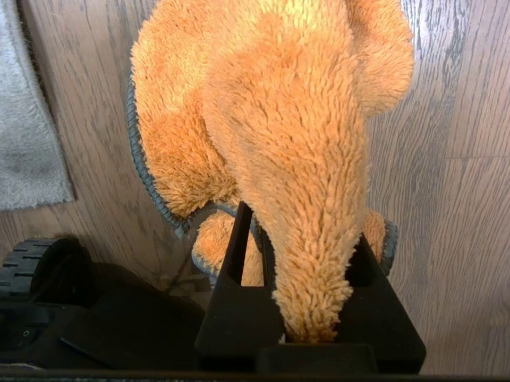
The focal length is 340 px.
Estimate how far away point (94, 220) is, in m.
0.519
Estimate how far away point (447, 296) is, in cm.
56.5
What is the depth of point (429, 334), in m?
0.602
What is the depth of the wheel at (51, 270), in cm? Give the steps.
Real size ≈ 12.1 cm
Edges: (1, 268), (89, 272)
Size in pixels = sqrt((89 - 1)^2 + (272 - 268)^2) = 88 px
Distance = focal length * real size / size in pixels = 340 * 12.1 / 88 = 46.8 cm
